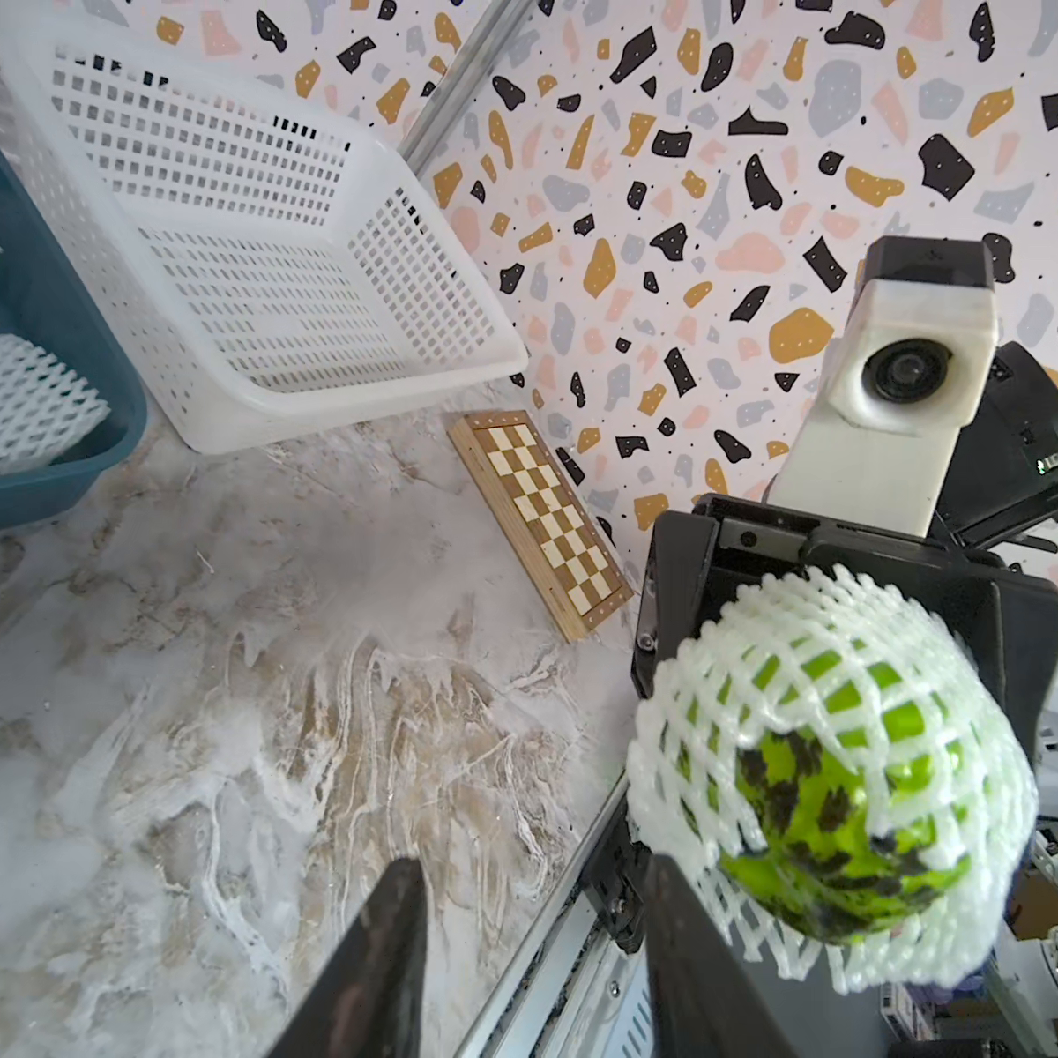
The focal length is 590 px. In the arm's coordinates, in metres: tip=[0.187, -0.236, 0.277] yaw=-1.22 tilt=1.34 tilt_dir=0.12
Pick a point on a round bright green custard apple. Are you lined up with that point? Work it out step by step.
Round bright green custard apple: pixel (840, 883)
Where the gripper would land if it went straight down: (76, 1056)
Gap right in the picture ~ 0.050 m
Gap up in the picture ~ 0.004 m
Picture right, in the arm's axes = (cos(yaw), sin(yaw)) = (cos(-1.22), sin(-1.22)) = (0.344, -0.939)
Picture up, in the arm's axes = (-sin(yaw), cos(yaw)) = (0.939, 0.344)
Move = gap right * picture right + gap up * picture up = 0.050 * (0.344, -0.939) + 0.004 * (0.939, 0.344) = (0.021, -0.046) m
Target = tip + move = (0.187, -0.236) + (0.021, -0.046) = (0.208, -0.282) m
Length of the move = sqrt(0.021**2 + (-0.046)**2) = 0.051 m
Lined up (within 0.02 m)? 0.051 >= 0.02, so no
